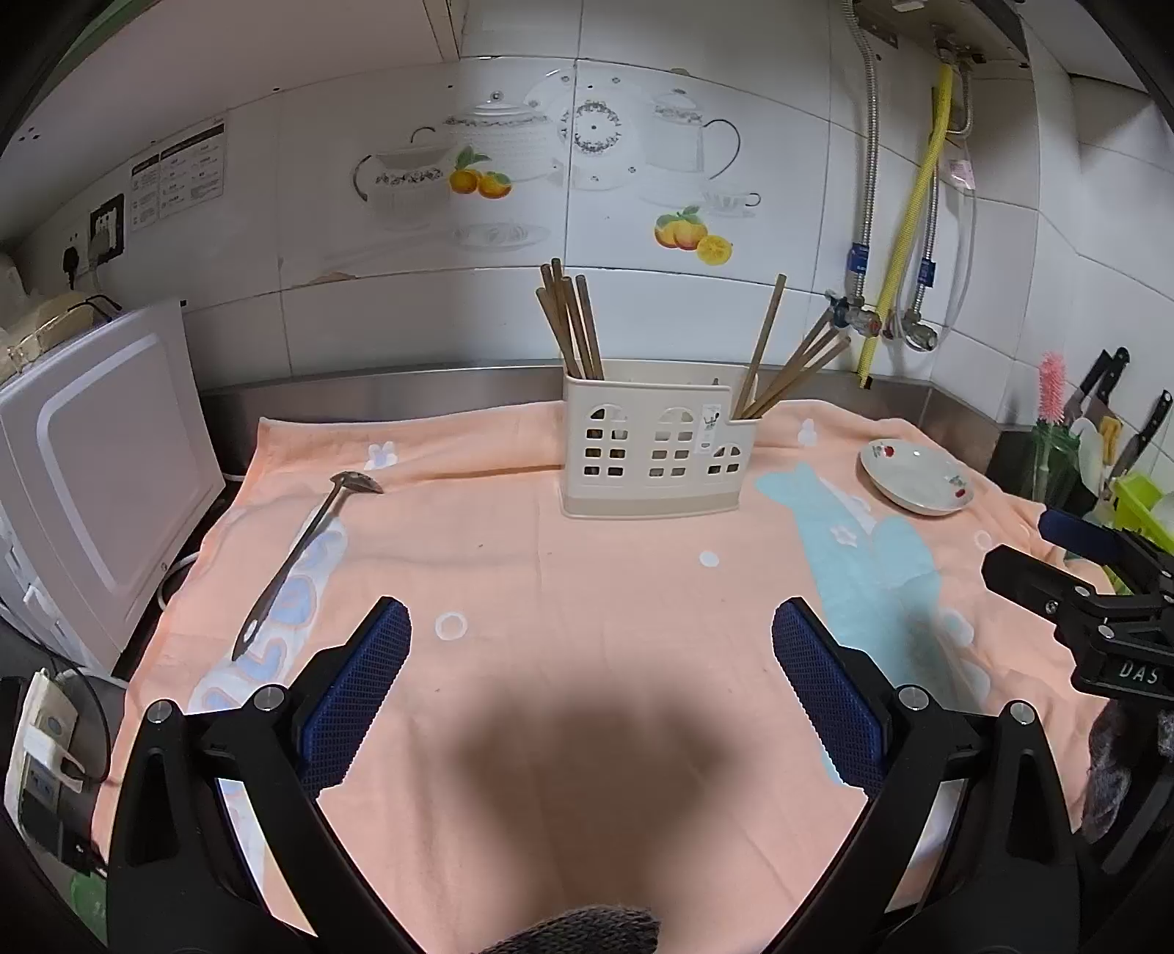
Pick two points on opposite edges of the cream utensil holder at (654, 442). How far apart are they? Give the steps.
Real size ≈ 15.5 cm
Edges: (657, 516), (662, 361)
Size in pixels = √((662 - 657)² + (516 - 361)²) = 155 px
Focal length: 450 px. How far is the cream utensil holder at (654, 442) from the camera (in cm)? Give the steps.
Distance from the camera = focal length × real size / size in pixels = 450 × 15.5 / 155 = 45.0 cm
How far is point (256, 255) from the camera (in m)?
0.363
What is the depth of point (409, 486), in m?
0.460
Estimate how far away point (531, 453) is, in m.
0.499
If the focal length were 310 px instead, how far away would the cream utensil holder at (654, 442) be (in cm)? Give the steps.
Distance from the camera = focal length × real size / size in pixels = 310 × 15.5 / 155 = 31.0 cm
